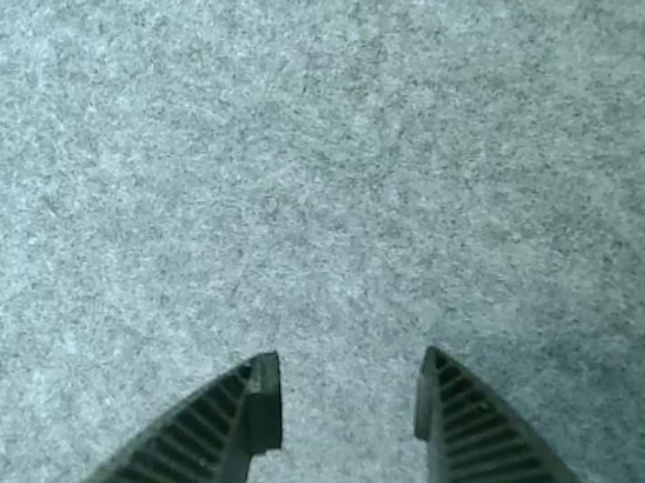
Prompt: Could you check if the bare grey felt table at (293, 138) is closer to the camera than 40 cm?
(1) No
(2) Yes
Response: 2

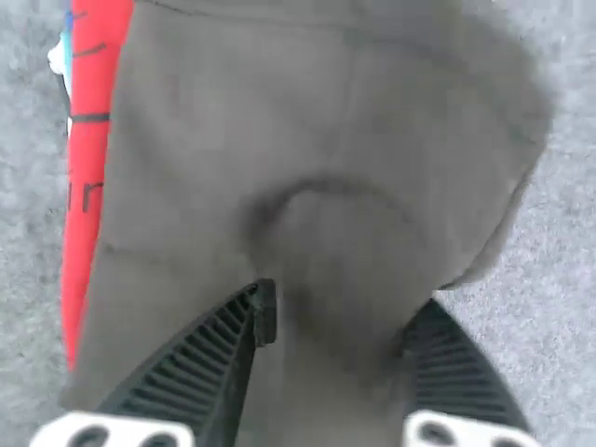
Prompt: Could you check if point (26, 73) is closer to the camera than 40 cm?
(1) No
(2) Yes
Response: 2

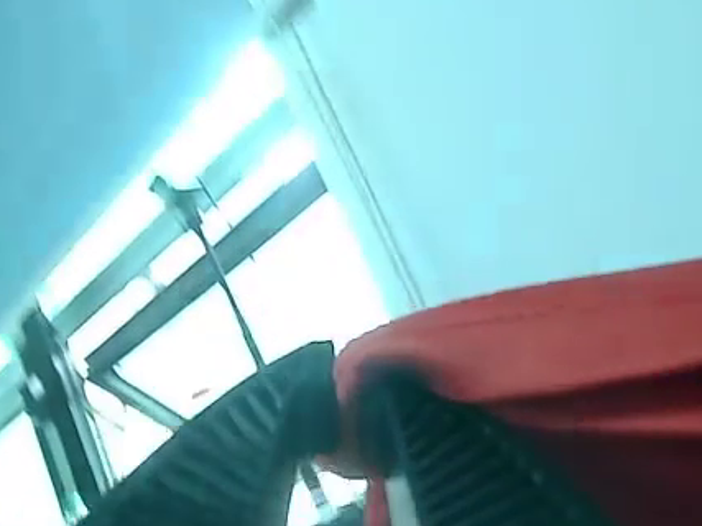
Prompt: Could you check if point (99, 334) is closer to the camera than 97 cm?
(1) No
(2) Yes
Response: 1

